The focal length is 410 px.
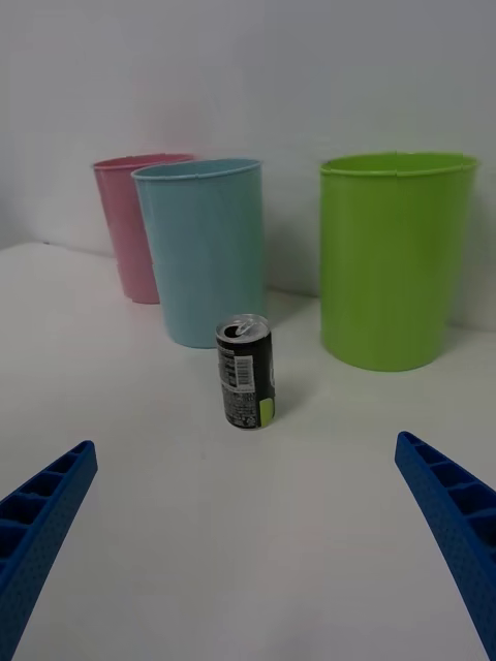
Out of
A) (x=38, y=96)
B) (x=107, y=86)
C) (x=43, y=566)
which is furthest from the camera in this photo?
(x=38, y=96)

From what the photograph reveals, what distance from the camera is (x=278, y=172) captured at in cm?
61.5

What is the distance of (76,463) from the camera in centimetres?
13.1

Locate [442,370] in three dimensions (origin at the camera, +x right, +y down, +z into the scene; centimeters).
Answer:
(23.0, 4.2, 46.8)

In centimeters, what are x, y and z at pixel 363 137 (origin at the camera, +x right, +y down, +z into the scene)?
(15.6, -25.5, 52.5)

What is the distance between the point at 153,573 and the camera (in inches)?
11.05

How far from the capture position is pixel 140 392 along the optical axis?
0.469 metres

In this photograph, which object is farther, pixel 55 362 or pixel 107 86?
pixel 107 86

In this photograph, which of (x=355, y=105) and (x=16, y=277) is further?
(x=16, y=277)

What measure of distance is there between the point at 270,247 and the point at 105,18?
0.462 meters

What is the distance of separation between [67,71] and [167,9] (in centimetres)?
27.4

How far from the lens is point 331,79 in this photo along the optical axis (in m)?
0.515

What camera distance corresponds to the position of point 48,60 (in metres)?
0.772

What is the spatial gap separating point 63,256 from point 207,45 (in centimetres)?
59.6

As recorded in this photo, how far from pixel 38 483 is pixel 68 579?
0.695 ft

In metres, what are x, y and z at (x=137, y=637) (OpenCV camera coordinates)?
(-0.065, 0.187, 0.246)

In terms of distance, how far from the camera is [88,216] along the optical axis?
3.018 ft

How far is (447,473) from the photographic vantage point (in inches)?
4.80

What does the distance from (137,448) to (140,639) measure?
0.553 ft

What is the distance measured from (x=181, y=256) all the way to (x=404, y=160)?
0.296 metres

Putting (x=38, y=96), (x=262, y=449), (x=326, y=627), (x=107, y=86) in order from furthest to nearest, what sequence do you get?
1. (x=38, y=96)
2. (x=107, y=86)
3. (x=262, y=449)
4. (x=326, y=627)

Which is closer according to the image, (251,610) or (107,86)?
(251,610)

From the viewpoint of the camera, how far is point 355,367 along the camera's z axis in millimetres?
487
